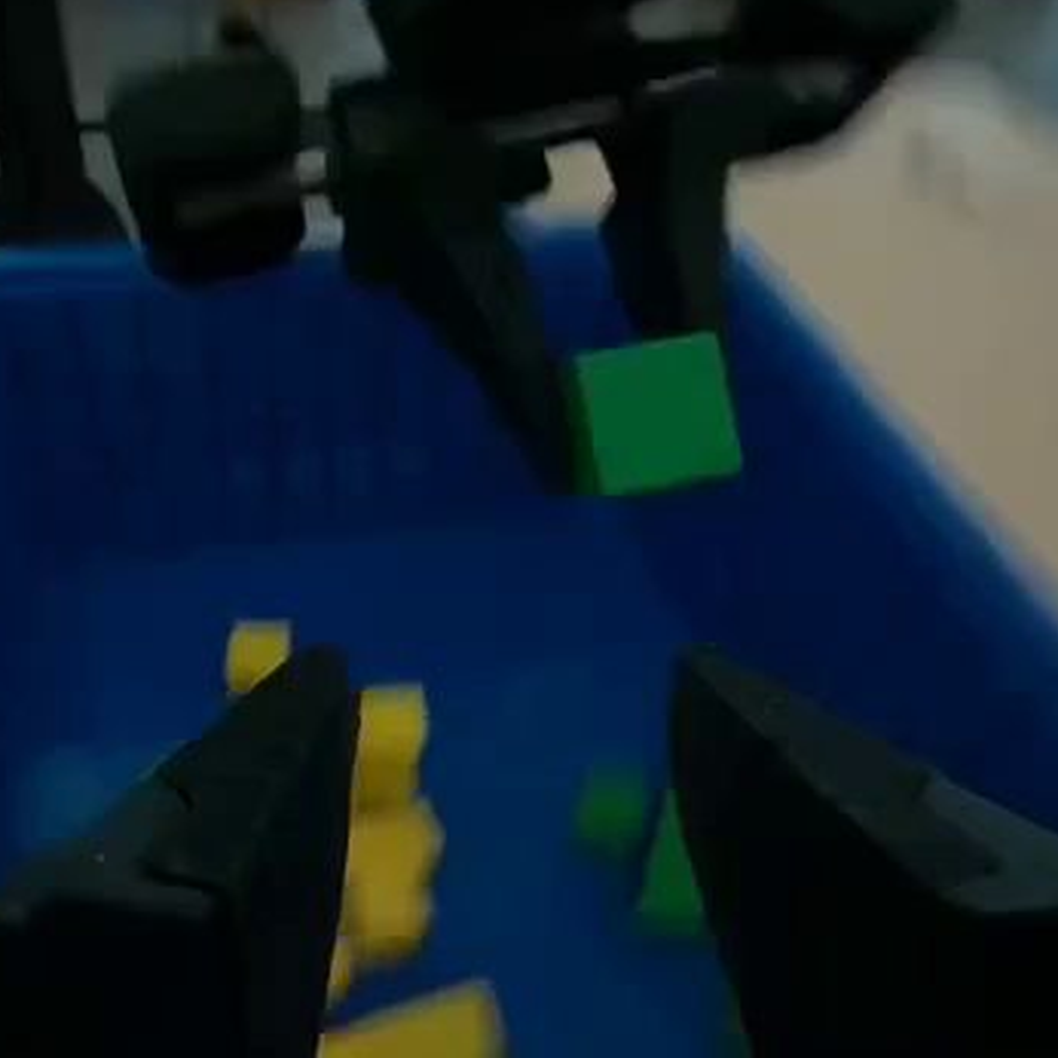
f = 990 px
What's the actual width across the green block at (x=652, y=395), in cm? I'd say 3.4 cm.
